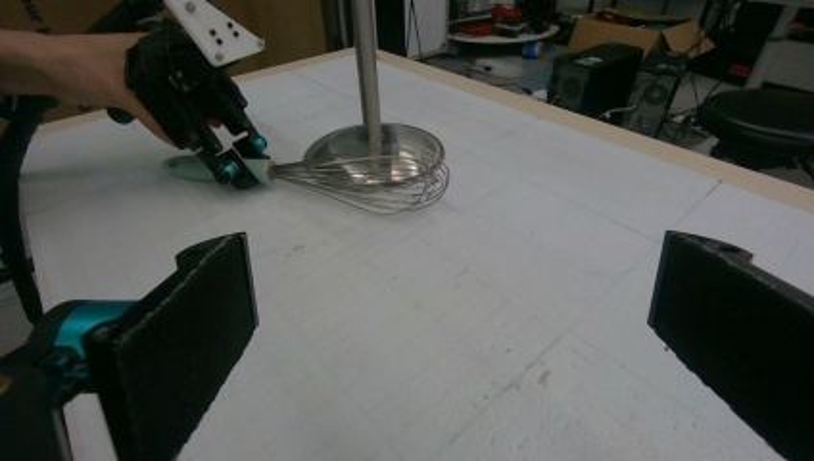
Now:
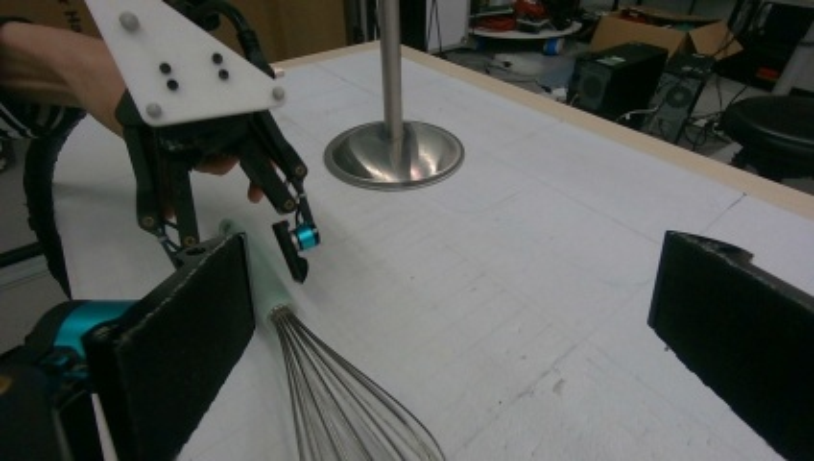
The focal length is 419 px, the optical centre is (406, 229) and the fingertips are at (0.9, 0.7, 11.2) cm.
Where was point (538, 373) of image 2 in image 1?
[523, 366]
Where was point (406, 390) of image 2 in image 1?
[390, 390]
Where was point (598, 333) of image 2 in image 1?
[582, 323]
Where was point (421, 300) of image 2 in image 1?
[404, 299]
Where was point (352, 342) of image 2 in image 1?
[335, 344]
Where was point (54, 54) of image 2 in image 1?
[30, 52]
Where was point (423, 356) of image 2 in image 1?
[407, 354]
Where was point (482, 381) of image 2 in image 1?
[468, 376]
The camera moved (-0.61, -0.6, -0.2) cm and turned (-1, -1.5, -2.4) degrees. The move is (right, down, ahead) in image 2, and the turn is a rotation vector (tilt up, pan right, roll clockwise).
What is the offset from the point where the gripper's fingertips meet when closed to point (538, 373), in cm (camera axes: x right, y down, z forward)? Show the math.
Same point in image 1: (523, 366)
Lens distortion: small
Without the rotation = (523, 366) rotated by (1, 1.5, 2.4) degrees = (528, 364)
Shift in x = 528 - 538 = -10 px
Pixels from centre = 528 - 406 = 122 px
Depth = (focal length · move right - pixels from centre · move ahead) / shift = (419 · (-0.61) - 122 · (-0.2)) / (-10) = (-255.59 - (-24.4)) / (-10) = -231.19 / (-10) = 23.1 cm
Right of the camera = (x - centre x) · depth / focal length = (538 - 406) · 23.1 / 419 = 7.3 cm
Down from the camera = (y - centre y) · depth / focal length = (373 - 229) · 23.1 / 419 = 7.9 cm
Offset = (right, down, depth) - fingertips = (7.3, 7.9, 23.1) - (0.9, 0.7, 11.2) = (6.4, 7.2, 11.9) cm
Between the fingers? no
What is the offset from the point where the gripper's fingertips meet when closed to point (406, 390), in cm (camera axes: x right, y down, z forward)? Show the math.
Same point in image 1: (390, 390)
Lens distortion: small
Without the rotation = (390, 390) rotated by (1, 1.5, 2.4) degrees = (395, 381)
Shift in x = 395 - 406 = -11 px
Pixels from centre = 395 - 406 = -11 px
Depth = (focal length · move right - pixels from centre · move ahead) / shift = (419 · (-0.61) - (-11) · (-0.2)) / (-11) = (-255.59 - 2.2) / (-11) = -257.79 / (-11) = 23.4 cm
Right of the camera = (x - centre x) · depth / focal length = (406 - 406) · 23.4 / 419 = 0.0 cm
Down from the camera = (y - centre y) · depth / focal length = (390 - 229) · 23.4 / 419 = 9.0 cm
Offset = (right, down, depth) - fingertips = (0.0, 9.0, 23.4) - (0.9, 0.7, 11.2) = (-0.9, 8.3, 12.2) cm
Between the fingers? no
